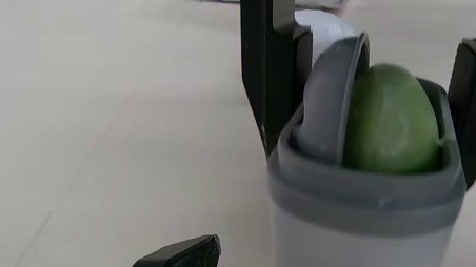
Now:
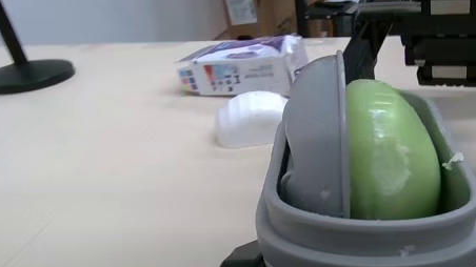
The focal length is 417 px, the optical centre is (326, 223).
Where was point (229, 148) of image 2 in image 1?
hidden
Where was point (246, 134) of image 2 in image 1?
hidden
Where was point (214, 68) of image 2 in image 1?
out of view
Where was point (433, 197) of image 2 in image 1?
on the gripper
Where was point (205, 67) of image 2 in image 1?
out of view
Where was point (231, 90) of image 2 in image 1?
out of view
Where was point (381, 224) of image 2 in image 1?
moved
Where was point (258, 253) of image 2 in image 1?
on the gripper
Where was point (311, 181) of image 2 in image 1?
moved
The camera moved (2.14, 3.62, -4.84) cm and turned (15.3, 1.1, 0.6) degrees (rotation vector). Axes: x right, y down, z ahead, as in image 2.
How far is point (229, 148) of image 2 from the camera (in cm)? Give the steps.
Same point in image 1: hidden, so can't triangulate
Depth by eye ~ 30.7 cm
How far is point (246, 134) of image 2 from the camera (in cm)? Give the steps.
Same point in image 1: hidden, so can't triangulate
Depth by eye ~ 30.0 cm
